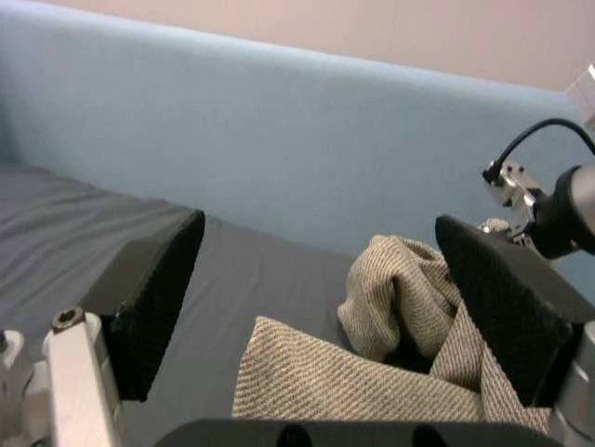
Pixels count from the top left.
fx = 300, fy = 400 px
From where the picture was taken, pixel (548, 292) is about 0.08 metres away.
Pixel (32, 301) is at a depth of 0.41 metres.
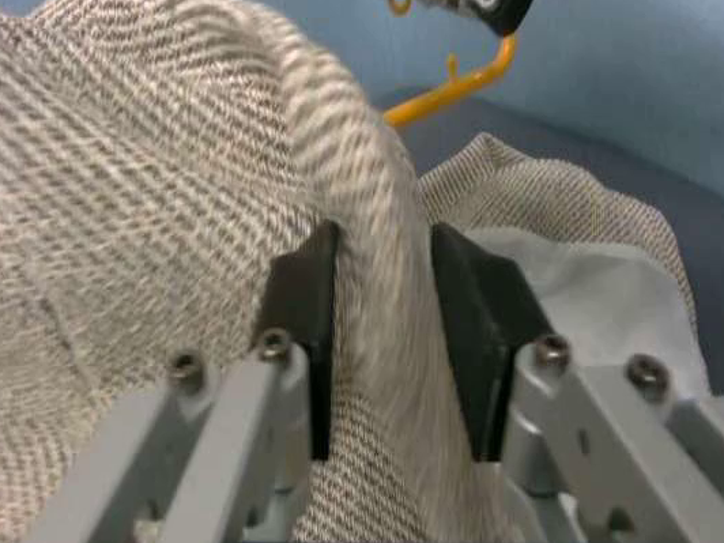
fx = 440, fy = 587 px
From where the picture was taken, pixel (285, 241) is about 0.14 metres away.
Pixel (240, 183) is at a depth of 0.14 metres.
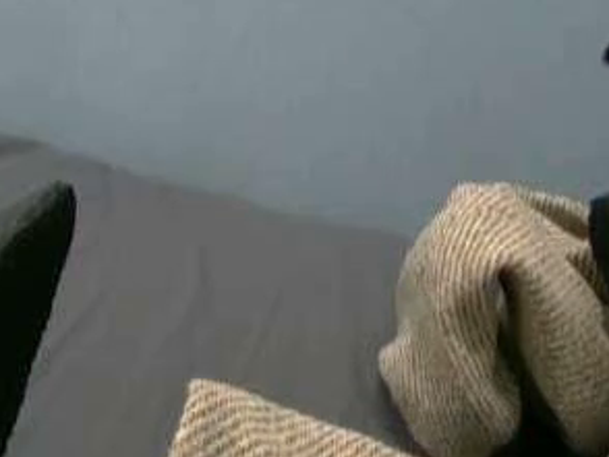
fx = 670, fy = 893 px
From where the picture was taken, pixel (191, 85) is about 0.79 metres away.
Pixel (206, 27) is at a depth of 0.77 metres.
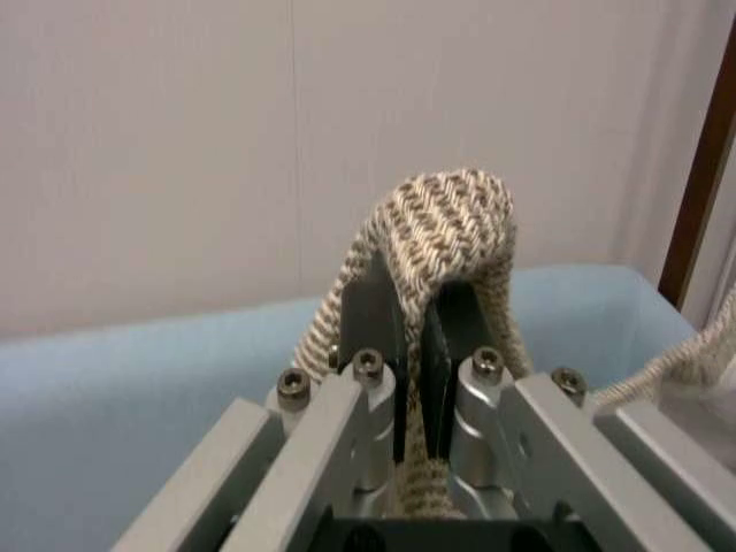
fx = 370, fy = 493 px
From where the picture was taken, pixel (179, 357) is about 0.51 metres away.
Pixel (89, 320) is at a depth of 0.56 metres.
